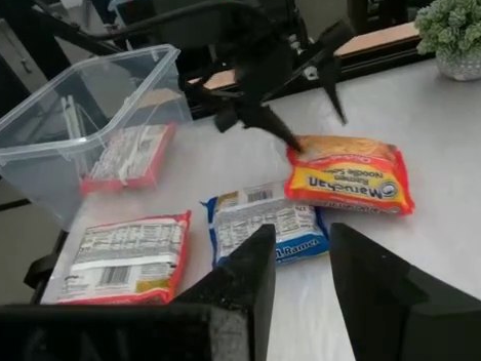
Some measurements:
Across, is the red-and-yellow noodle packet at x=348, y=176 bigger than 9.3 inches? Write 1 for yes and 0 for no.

0

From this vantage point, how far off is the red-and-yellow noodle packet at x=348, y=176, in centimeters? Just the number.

34.7

